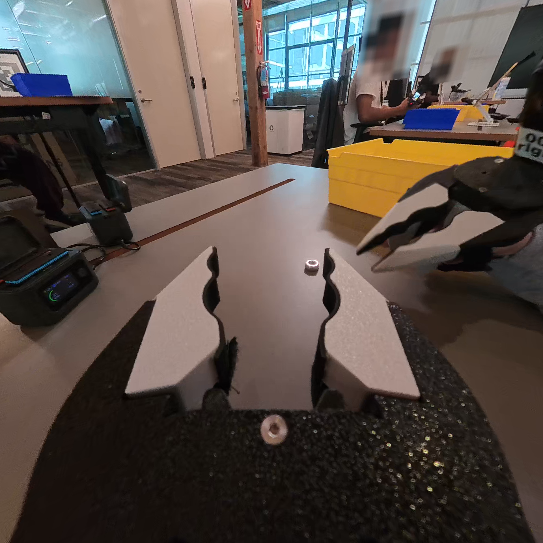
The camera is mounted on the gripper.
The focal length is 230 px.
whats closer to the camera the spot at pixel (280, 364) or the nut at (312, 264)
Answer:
The spot at pixel (280, 364)
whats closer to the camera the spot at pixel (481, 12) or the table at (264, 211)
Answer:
The table at (264, 211)
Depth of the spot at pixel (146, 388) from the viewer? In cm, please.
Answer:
About 6.1 cm
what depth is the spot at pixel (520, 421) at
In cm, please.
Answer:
About 15.3 cm
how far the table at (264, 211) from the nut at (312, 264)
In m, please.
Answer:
About 0.204 m
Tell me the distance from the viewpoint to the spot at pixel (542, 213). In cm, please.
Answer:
About 17.6 cm
